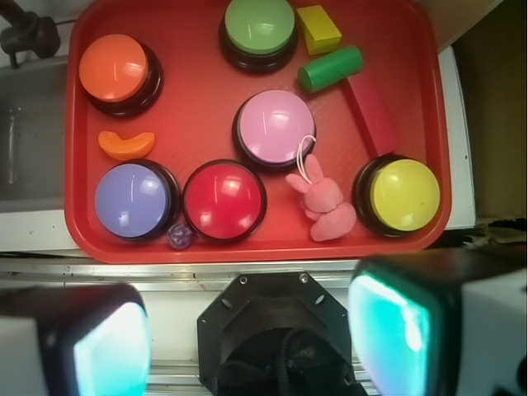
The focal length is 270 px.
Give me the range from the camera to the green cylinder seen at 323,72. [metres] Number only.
0.270

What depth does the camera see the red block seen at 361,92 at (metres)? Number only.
0.279

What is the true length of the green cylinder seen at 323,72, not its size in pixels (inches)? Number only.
2.7

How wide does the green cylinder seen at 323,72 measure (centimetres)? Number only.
2.8

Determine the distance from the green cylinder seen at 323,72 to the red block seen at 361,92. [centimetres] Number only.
4.7

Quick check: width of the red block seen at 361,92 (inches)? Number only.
1.3

